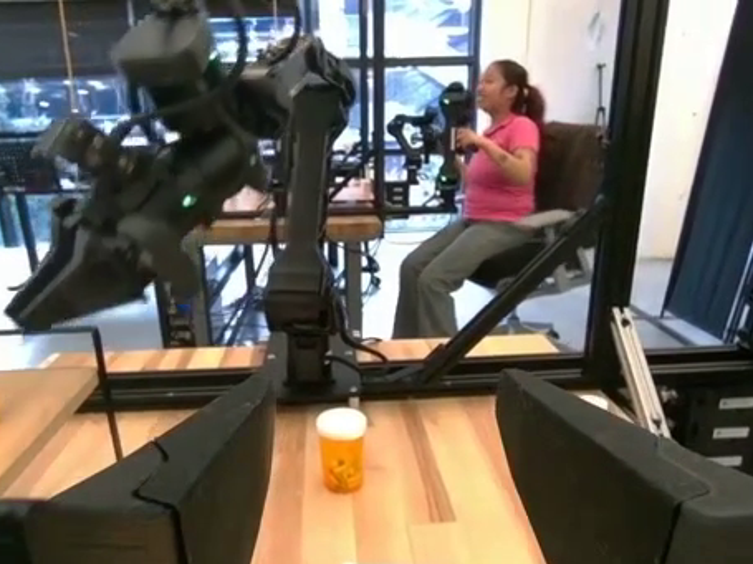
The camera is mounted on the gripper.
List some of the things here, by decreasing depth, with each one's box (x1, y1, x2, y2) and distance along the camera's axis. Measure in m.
1. wooden board: [41, 334, 556, 372]; 0.795 m
2. wooden board: [2, 410, 190, 498]; 0.574 m

